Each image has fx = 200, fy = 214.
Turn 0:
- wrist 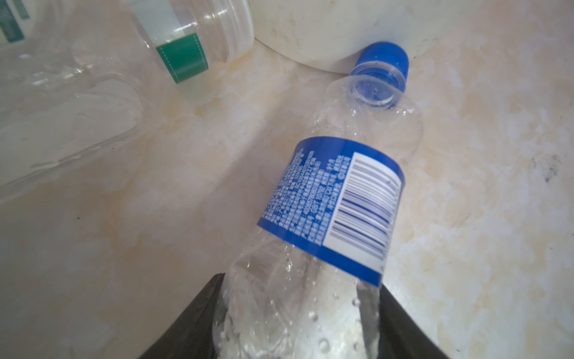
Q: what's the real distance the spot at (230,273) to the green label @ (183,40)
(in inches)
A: 3.8
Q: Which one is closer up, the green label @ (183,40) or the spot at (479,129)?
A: green label @ (183,40)
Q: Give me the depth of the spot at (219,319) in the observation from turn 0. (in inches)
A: 2.6
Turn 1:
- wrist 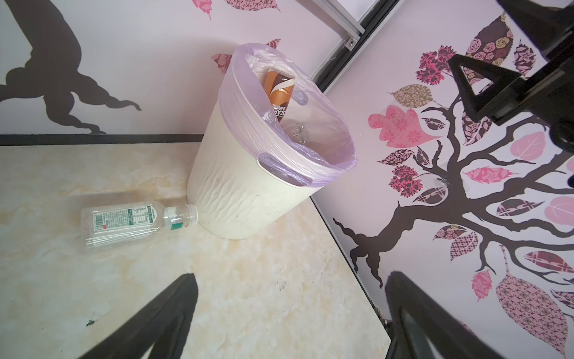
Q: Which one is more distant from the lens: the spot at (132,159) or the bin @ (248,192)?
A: spot at (132,159)
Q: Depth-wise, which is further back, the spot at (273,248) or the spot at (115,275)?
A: spot at (273,248)
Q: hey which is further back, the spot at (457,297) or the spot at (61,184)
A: spot at (457,297)
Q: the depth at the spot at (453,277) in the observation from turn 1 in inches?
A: 20.8
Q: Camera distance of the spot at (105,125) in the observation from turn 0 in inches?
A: 4.6
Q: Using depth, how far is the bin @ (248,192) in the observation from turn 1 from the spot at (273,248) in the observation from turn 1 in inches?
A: 9.7
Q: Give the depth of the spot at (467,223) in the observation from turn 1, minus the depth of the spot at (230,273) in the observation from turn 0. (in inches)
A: 16.6
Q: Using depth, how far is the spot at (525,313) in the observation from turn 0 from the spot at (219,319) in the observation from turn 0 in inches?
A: 7.8
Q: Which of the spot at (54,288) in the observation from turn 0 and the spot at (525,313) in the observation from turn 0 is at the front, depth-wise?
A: spot at (54,288) in the observation from turn 0
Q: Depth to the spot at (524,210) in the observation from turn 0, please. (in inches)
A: 5.8
